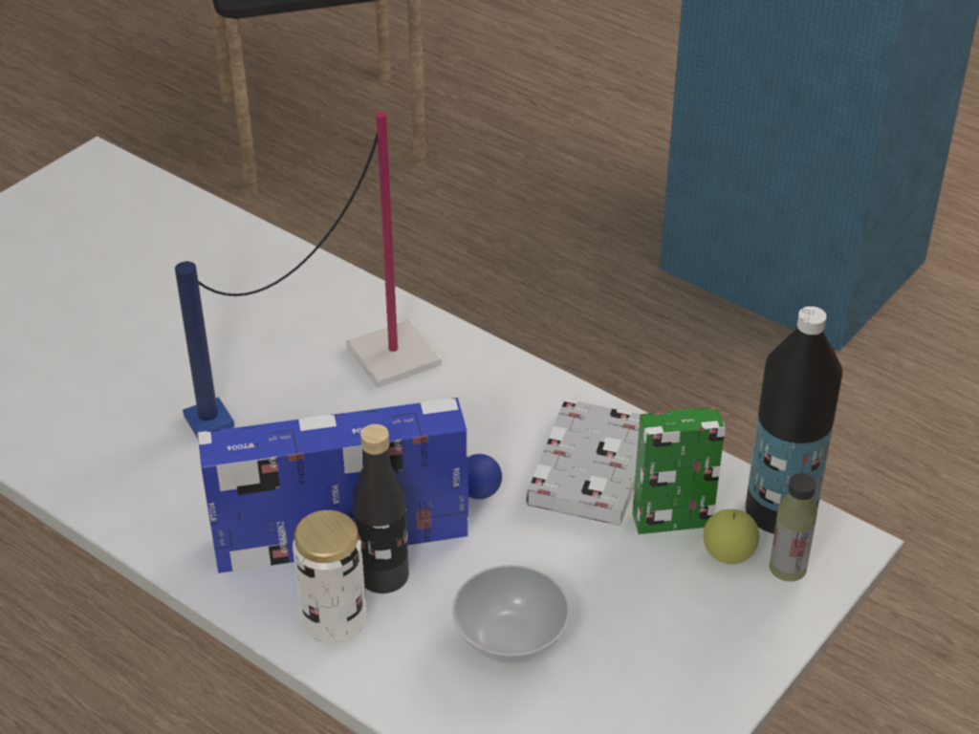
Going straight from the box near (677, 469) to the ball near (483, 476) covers 0.24m.
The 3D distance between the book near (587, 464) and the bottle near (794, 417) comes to 0.30m.
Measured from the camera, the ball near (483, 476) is 2.04m away.
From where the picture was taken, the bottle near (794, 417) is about 1.90m away.
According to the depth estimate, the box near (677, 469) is 1.97m from the camera.
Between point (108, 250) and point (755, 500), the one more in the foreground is point (755, 500).
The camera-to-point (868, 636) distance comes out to 2.74m.
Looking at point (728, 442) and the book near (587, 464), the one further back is point (728, 442).
